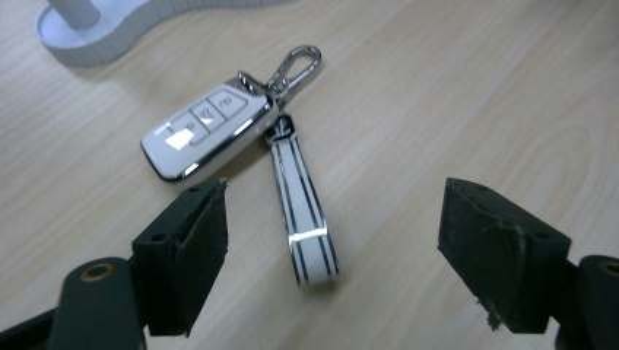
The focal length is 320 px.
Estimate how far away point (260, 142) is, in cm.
17.3
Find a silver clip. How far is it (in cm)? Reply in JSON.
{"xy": [295, 66], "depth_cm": 19.6}
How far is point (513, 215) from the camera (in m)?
0.072
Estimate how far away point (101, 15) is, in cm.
20.1
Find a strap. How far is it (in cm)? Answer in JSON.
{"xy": [301, 212], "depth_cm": 13.6}
